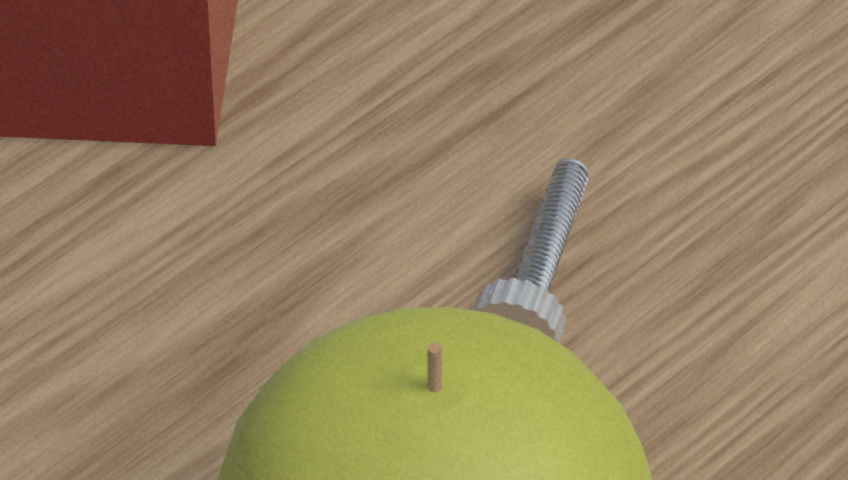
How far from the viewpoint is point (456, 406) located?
63.0 centimetres

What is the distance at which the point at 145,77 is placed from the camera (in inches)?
30.39

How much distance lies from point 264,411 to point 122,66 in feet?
0.481

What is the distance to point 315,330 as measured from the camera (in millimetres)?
747

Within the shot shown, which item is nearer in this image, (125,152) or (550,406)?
(550,406)

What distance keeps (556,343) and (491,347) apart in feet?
0.065

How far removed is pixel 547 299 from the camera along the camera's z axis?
731 millimetres

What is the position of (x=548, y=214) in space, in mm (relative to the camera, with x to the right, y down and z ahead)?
(26, -5, 753)

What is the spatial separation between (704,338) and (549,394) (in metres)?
0.114

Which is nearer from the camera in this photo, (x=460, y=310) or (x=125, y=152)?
(x=460, y=310)

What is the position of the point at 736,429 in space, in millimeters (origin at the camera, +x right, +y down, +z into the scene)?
(63, 38, 728)

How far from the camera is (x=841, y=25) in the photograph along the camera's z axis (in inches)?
32.06

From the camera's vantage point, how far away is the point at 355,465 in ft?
2.053

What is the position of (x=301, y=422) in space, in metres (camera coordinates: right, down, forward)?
(-0.022, 0.032, 0.635)

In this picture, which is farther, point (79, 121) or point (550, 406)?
point (79, 121)

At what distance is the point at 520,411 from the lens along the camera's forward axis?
0.632m

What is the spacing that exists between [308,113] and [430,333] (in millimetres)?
157

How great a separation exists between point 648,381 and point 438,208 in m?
0.066

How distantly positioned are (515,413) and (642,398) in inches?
4.17

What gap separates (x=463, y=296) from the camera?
754mm

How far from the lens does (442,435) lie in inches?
24.67
